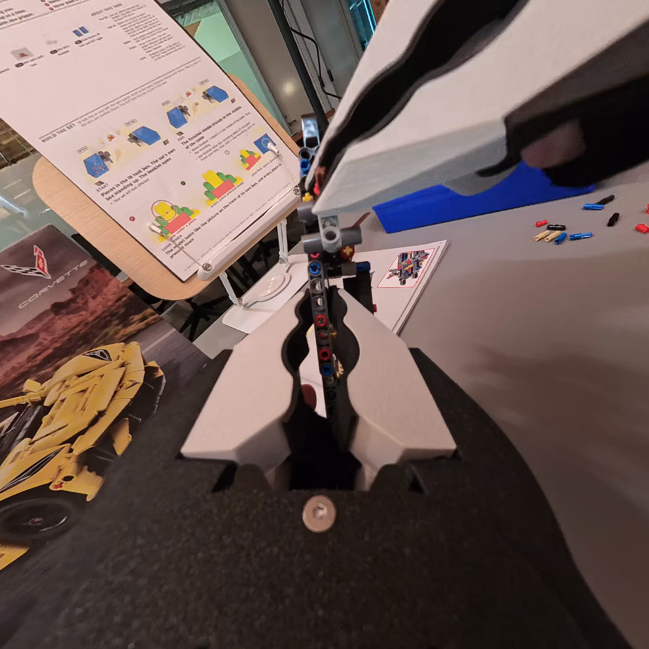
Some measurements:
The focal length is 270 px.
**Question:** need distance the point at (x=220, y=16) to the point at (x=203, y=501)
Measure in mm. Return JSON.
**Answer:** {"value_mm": 5383}

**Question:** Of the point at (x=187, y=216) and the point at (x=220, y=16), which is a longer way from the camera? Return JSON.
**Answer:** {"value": "point at (x=220, y=16)"}

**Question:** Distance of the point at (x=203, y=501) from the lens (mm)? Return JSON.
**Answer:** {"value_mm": 51}

